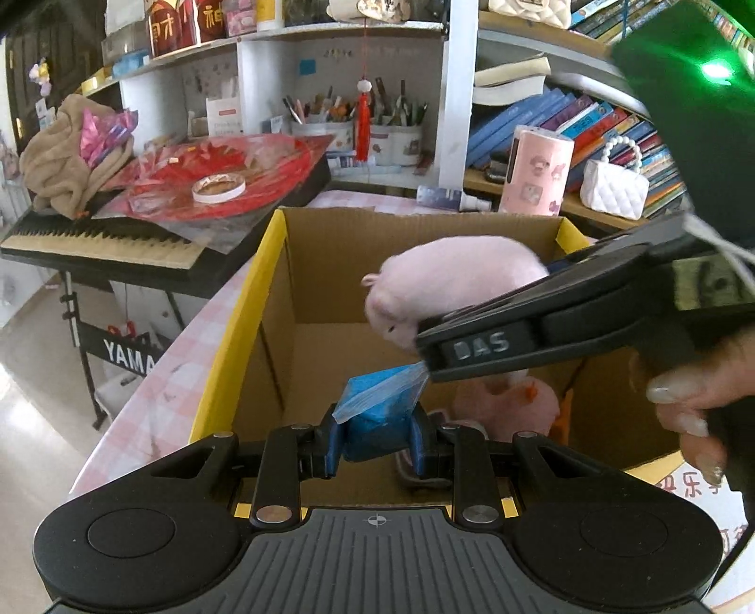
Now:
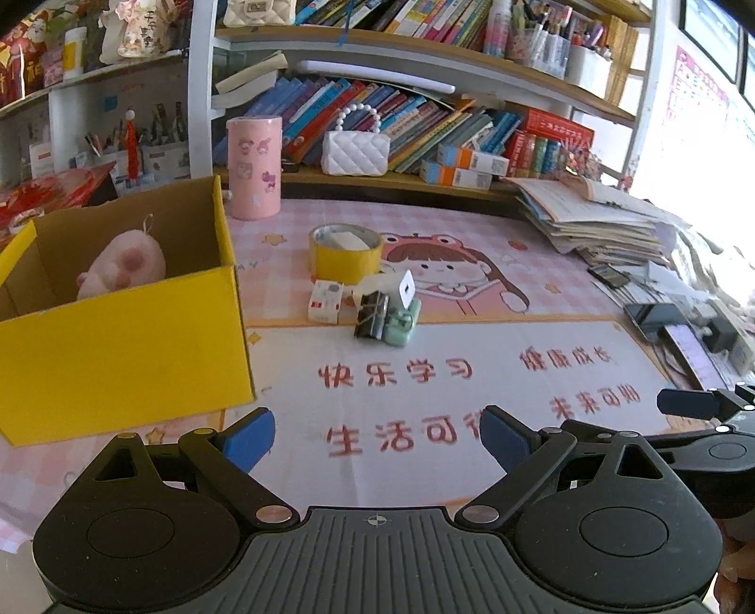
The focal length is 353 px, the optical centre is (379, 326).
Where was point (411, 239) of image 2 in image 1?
hidden
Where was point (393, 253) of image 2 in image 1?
hidden
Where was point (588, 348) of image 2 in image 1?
out of view
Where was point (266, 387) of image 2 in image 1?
hidden
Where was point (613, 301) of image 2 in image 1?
out of view
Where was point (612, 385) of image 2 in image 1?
out of view
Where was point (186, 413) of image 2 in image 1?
hidden
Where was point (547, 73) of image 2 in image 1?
out of view
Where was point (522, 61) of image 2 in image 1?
out of view
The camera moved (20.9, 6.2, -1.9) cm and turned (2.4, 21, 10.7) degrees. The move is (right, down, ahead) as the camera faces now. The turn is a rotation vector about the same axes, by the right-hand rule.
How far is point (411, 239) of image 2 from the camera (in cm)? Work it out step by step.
Match in image 1: hidden, so can't triangulate
Depth by eye ≈ 52.9 cm
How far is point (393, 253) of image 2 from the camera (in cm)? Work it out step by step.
Match in image 1: hidden, so can't triangulate
Depth by eye ≈ 48.2 cm
